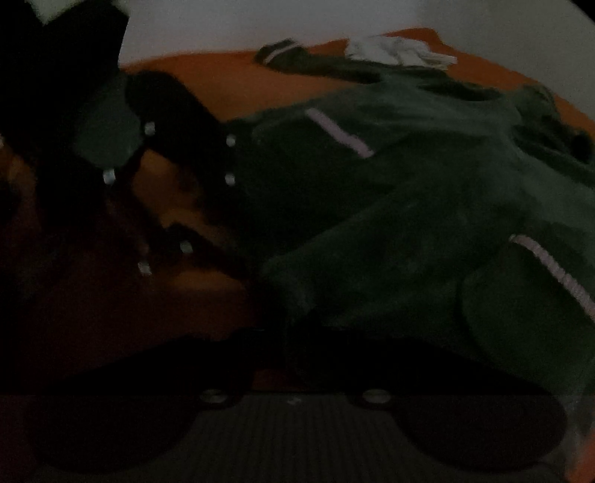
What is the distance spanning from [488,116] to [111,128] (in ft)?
1.423

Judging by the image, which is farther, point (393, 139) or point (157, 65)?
point (157, 65)

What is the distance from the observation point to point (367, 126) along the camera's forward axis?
28.1cm

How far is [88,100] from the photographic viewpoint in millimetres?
102

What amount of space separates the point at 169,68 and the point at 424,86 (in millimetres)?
649

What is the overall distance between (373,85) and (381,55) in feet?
1.366

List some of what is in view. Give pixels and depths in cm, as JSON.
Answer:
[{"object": "white cloth", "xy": [398, 52], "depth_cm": 63.0}]

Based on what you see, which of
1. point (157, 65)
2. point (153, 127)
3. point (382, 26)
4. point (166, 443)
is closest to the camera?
point (166, 443)

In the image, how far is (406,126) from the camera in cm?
27.2

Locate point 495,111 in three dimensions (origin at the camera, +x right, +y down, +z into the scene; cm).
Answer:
(29.6, -22.1, 30.6)

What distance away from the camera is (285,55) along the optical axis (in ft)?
1.940

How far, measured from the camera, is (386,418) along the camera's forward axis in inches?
2.06

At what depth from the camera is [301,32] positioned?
2.422ft

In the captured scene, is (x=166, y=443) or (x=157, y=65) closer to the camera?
(x=166, y=443)

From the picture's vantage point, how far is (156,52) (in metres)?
0.590

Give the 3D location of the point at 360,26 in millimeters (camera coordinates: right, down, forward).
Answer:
(227, -889, 787)

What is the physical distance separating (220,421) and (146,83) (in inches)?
6.91

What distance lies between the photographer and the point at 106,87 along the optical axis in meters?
0.108
